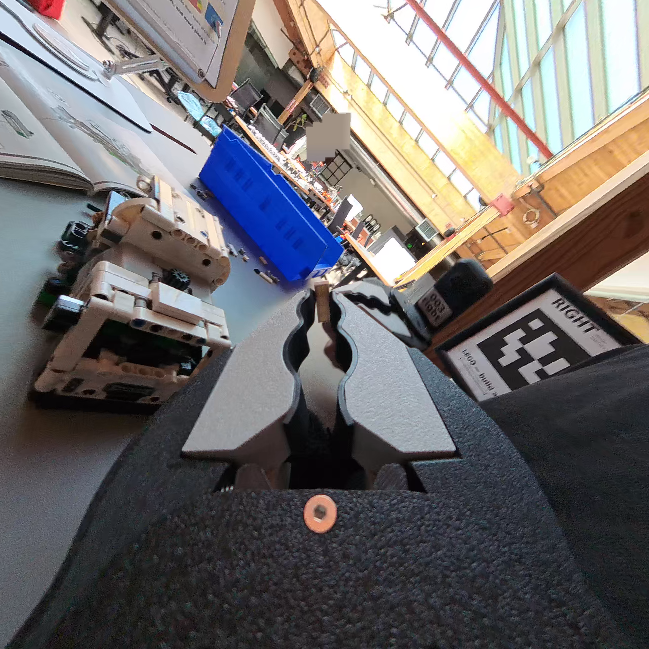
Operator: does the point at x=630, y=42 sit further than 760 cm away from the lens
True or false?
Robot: False.
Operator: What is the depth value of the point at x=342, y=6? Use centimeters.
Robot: 471.1 cm.
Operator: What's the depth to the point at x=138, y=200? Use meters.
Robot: 0.152 m.
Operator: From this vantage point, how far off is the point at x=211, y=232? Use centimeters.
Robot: 19.0 cm.
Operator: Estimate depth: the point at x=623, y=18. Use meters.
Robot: 3.083 m.
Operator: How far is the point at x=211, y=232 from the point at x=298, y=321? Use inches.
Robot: 4.9 in.
